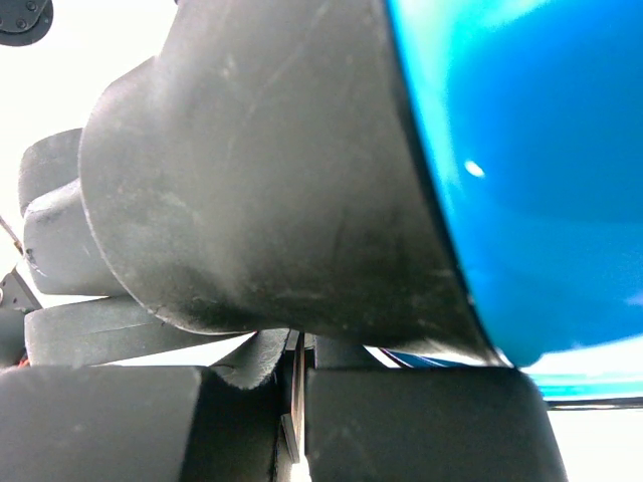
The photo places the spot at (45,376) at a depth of 34 millimetres.
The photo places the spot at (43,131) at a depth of 553 millimetres.
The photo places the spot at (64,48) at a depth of 521 millimetres.
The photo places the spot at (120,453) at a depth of 30 millimetres.
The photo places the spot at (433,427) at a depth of 30 millimetres.
